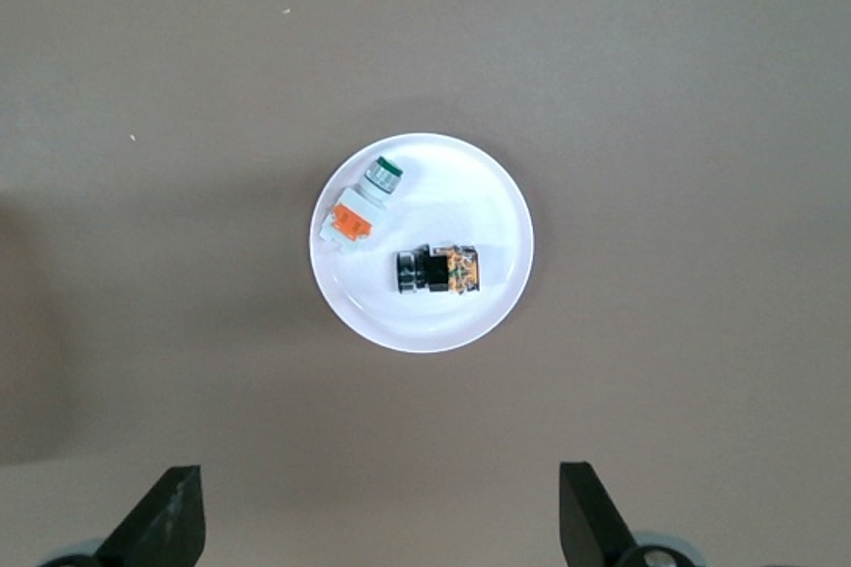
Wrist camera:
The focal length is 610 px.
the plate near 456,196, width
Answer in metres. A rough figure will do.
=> Approx. 0.19 meters.
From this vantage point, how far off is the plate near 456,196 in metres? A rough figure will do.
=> Approx. 0.51 meters.
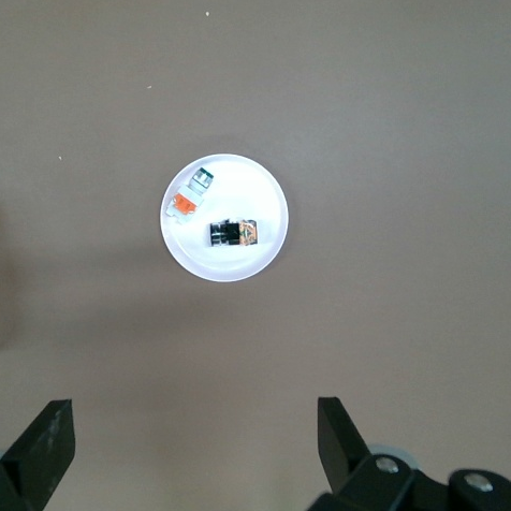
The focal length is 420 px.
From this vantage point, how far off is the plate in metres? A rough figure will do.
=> Approx. 0.61 meters.
